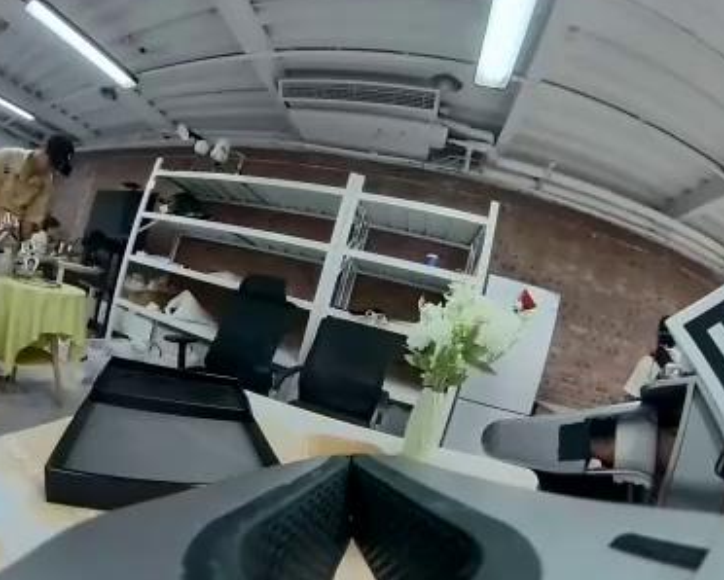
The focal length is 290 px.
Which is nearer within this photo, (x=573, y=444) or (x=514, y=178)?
(x=573, y=444)

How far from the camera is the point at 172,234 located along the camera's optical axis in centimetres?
284.9

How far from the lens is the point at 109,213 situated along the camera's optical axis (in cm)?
272.2

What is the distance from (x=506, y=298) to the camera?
6.037 ft

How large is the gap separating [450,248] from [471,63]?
4.749 ft

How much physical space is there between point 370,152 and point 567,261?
81.41 inches

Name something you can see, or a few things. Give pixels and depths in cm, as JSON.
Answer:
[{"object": "black tray", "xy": [156, 442], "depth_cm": 27.3}]

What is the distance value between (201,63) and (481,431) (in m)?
3.57

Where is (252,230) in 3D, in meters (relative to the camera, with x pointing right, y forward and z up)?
(-0.824, 2.121, 0.458)

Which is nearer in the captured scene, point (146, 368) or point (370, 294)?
point (146, 368)

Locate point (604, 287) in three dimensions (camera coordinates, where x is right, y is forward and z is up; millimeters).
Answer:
(2254, 2330, 65)

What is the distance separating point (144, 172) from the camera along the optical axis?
126.51 inches

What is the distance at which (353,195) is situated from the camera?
2052 millimetres

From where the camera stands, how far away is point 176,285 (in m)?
2.79

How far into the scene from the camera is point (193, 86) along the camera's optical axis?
2.54 metres

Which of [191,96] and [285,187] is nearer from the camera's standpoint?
[285,187]

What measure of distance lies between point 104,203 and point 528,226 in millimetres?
4592

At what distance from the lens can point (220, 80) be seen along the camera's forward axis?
2427 millimetres
